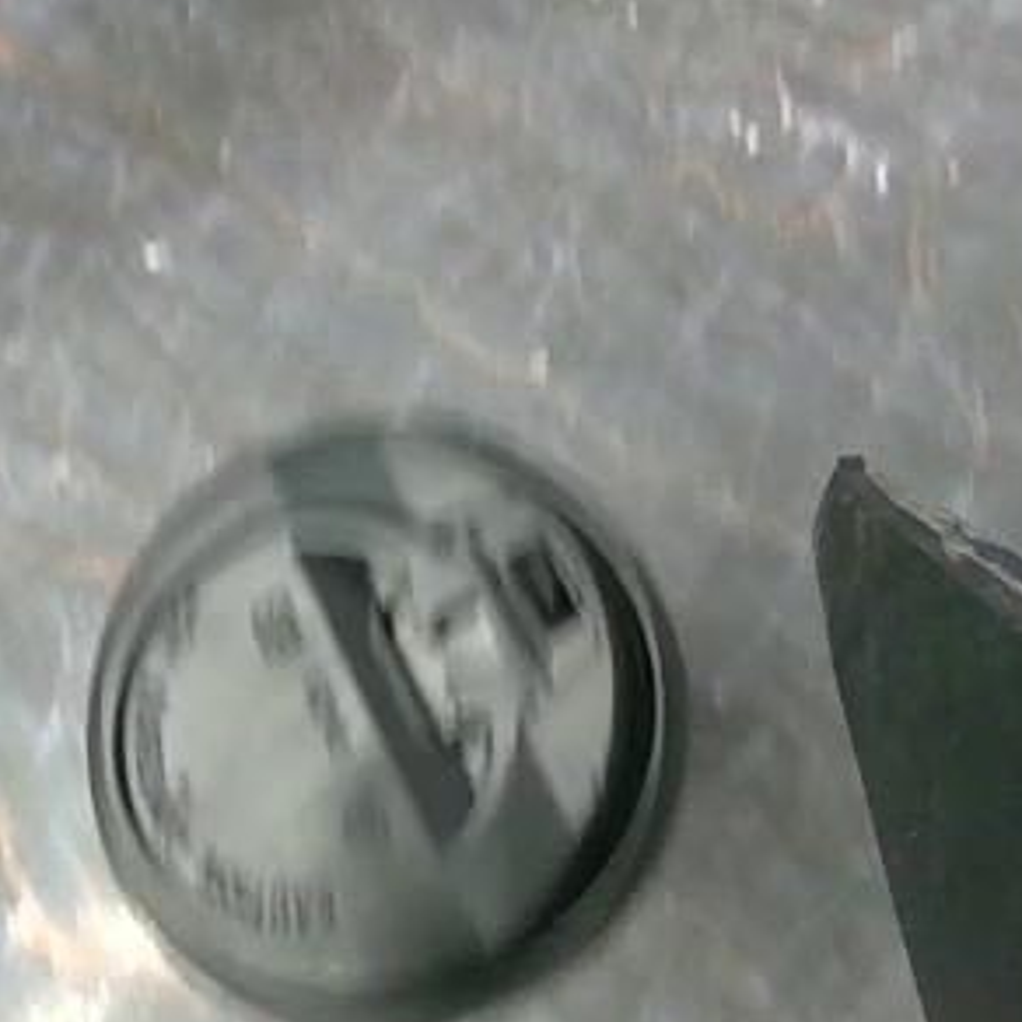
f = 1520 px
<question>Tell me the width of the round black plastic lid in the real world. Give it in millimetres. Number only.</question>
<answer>85</answer>
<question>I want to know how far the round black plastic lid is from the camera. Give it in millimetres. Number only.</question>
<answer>215</answer>
